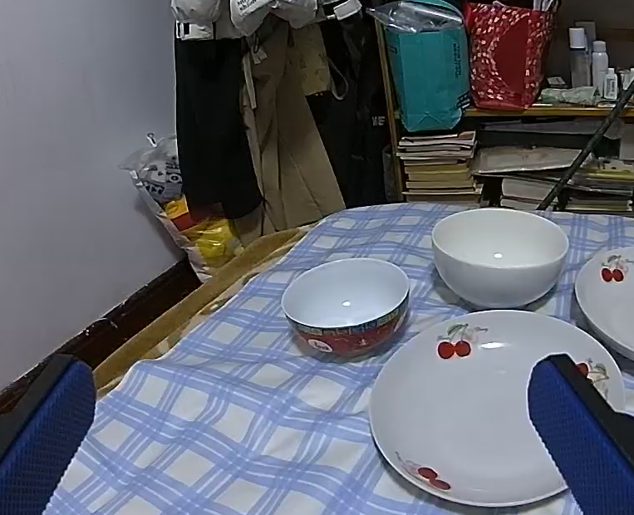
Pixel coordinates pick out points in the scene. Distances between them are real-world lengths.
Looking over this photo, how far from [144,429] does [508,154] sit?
43.35 inches

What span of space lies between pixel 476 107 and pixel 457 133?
3.29 inches

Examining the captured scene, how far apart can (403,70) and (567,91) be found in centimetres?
40.8

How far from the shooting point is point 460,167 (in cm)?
122.4

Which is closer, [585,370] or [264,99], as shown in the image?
[585,370]

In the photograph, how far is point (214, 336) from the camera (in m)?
0.526

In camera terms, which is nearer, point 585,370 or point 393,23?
point 585,370

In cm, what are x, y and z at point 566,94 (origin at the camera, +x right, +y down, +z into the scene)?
(59.6, -37.7, 107.5)

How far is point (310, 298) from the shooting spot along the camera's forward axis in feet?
1.590

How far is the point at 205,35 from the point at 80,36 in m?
0.366

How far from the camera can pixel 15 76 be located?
3.207 feet

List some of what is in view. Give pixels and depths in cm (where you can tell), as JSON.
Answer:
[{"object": "plain white bowl", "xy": [499, 253]}, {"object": "red-rimmed bowl", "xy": [347, 307], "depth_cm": 49.7}]

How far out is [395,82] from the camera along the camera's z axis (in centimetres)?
117.5

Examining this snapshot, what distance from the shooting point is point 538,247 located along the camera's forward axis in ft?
1.635

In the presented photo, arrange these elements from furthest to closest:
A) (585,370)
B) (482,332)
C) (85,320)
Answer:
(85,320) → (482,332) → (585,370)

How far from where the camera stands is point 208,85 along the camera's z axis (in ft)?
3.709

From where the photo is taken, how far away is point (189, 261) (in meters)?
1.512

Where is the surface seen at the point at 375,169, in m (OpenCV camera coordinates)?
(0.155, -0.234, 1.346)
